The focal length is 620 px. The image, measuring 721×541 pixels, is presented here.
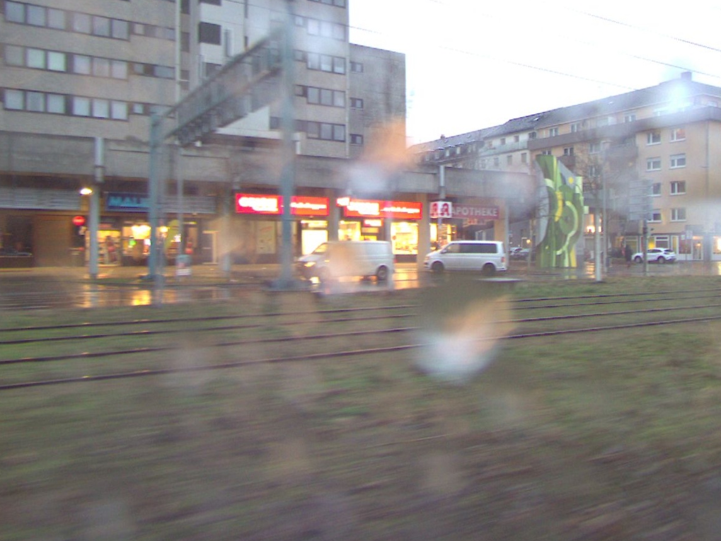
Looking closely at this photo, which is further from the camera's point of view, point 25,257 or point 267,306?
point 25,257

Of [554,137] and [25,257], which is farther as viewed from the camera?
[554,137]

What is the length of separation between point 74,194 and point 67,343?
1043 inches

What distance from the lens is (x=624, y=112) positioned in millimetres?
72340

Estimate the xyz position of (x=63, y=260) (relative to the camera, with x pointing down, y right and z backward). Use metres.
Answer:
(-0.59, -17.54, -36.47)

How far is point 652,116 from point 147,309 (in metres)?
68.0

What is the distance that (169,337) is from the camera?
8.66 m

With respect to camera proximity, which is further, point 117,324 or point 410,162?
point 410,162

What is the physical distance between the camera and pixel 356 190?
46.4m

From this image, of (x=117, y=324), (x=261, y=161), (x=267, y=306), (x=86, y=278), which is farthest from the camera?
(x=261, y=161)

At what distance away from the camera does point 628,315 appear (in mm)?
11498

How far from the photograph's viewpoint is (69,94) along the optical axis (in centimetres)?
4157

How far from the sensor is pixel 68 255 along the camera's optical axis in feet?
120

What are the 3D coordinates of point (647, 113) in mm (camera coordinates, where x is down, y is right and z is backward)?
(-16657, 31564, -67850)

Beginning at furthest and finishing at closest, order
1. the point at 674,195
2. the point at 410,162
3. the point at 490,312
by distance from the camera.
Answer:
the point at 674,195 → the point at 410,162 → the point at 490,312

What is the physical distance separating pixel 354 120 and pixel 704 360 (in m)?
56.8

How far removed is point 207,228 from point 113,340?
3688cm

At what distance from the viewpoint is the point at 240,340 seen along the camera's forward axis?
8.44 m

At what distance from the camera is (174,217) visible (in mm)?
32991

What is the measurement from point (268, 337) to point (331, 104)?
149ft

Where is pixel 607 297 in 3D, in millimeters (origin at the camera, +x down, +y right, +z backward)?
(626, 5946, -15084)

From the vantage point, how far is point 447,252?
3684 centimetres

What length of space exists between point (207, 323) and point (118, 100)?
38258mm
